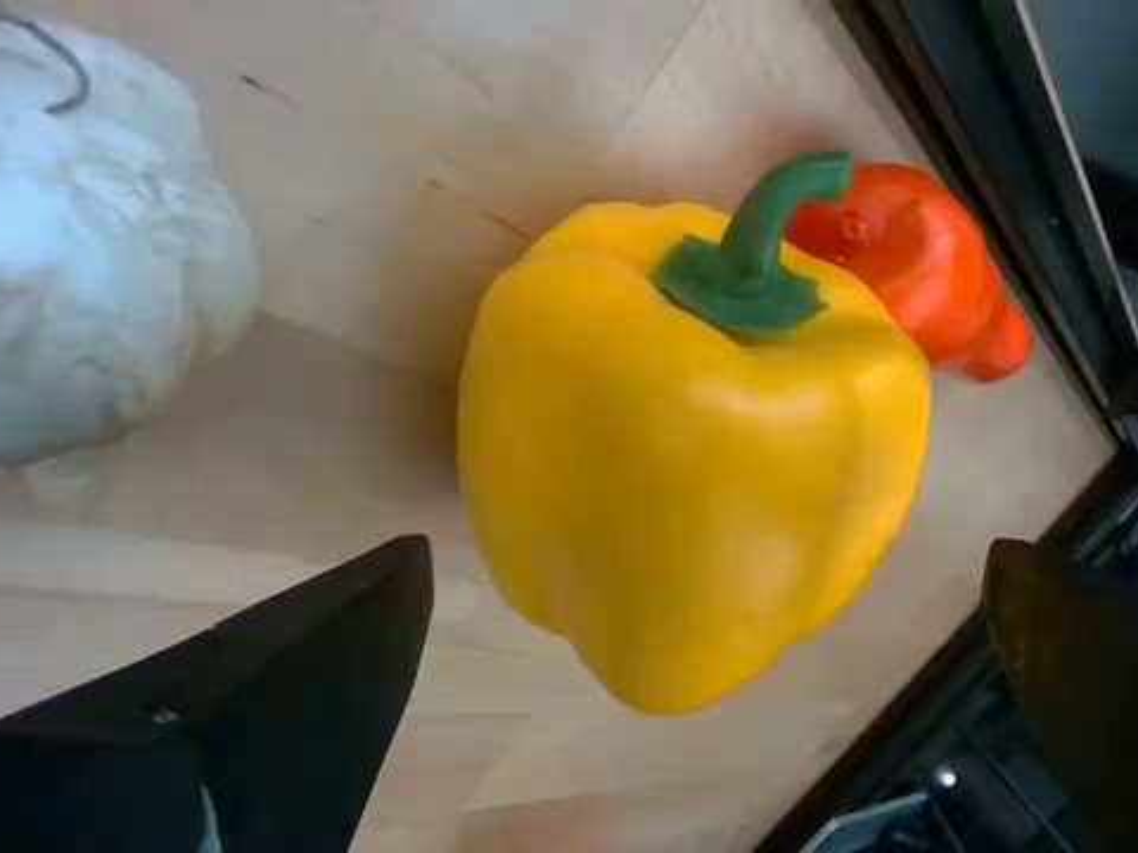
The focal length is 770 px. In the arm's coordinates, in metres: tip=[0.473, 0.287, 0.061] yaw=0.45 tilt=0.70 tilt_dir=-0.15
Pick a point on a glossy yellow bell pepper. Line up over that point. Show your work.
Glossy yellow bell pepper: pixel (676, 451)
Where the gripper would land: (684, 567)
Gap right in the image ≈ 0.000 m
Gap up in the image ≈ 0.020 m
Image right, in the arm's axes = (cos(yaw), sin(yaw)) = (cos(0.45), sin(0.45)) = (0.900, 0.435)
Image up, in the arm's axes = (-sin(yaw), cos(yaw)) = (-0.435, 0.900)
Move = gap right × image right + gap up × image up = 0.000 × (0.900, 0.435) + 0.020 × (-0.435, 0.900) = (-0.009, 0.018) m
Target = tip + move = (0.473, 0.287) + (-0.009, 0.018) = (0.464, 0.305) m
Length of the move = √((-0.009)² + 0.018²) = 0.02012 m
Lined up before moving (within 0.02 m)? 0.02012 ≥ 0.02, so no
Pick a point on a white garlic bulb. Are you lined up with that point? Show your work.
White garlic bulb: pixel (15, 238)
Where the gripper would land: (684, 567)
Gap right in the image ≈ -0.055 m
Gap up in the image ≈ 0.058 m
Image right, in the arm's axes = (cos(yaw), sin(yaw)) = (cos(0.45), sin(0.45)) = (0.900, 0.435)
Image up, in the arm's axes = (-sin(yaw), cos(yaw)) = (-0.435, 0.900)
Move = gap right × image right + gap up × image up = -0.055 × (0.900, 0.435) + 0.058 × (-0.435, 0.900) = (-0.075, 0.028) m
Target = tip + move = (0.473, 0.287) + (-0.075, 0.028) = (0.398, 0.315) m
Length of the move = √((-0.075)² + 0.028²) = 0.080 m
Lined up (within 0.02 m)? 0.080 ≥ 0.02, so no
